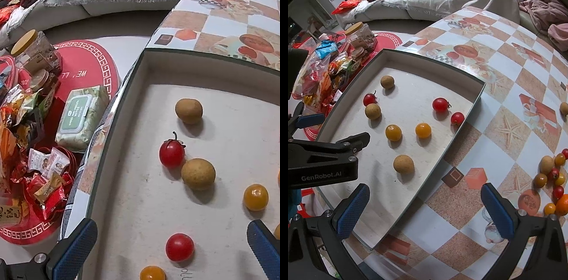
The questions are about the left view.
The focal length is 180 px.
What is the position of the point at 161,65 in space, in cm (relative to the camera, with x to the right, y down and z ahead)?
(2.1, -8.5, 19.2)

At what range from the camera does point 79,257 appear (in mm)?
77

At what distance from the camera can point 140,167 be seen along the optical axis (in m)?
0.166

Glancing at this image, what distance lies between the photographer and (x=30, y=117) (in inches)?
16.13

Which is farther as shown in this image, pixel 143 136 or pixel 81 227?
pixel 143 136

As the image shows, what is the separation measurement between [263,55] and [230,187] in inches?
7.52

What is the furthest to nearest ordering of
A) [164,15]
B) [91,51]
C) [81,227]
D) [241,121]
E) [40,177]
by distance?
1. [164,15]
2. [91,51]
3. [40,177]
4. [241,121]
5. [81,227]

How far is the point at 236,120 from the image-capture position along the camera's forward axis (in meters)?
0.160

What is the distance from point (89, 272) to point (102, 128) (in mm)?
149

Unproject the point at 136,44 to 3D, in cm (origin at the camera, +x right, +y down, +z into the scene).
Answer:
(-4.2, -59.7, 102.0)

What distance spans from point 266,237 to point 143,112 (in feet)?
0.516

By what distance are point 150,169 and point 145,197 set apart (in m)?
0.026

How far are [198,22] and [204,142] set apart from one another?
0.207 meters

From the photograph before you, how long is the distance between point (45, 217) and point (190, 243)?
35.7 centimetres

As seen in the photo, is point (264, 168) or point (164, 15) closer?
point (264, 168)

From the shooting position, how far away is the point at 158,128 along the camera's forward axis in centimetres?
17.6

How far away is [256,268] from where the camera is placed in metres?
0.105

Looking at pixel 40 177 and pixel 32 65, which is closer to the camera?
pixel 40 177

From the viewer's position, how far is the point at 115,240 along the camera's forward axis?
0.147 m

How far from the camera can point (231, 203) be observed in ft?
0.438

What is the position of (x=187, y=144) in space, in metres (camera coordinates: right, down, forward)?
(0.044, 0.004, 0.163)

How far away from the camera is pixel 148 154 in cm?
16.9

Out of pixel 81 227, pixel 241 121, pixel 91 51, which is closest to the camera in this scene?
pixel 81 227
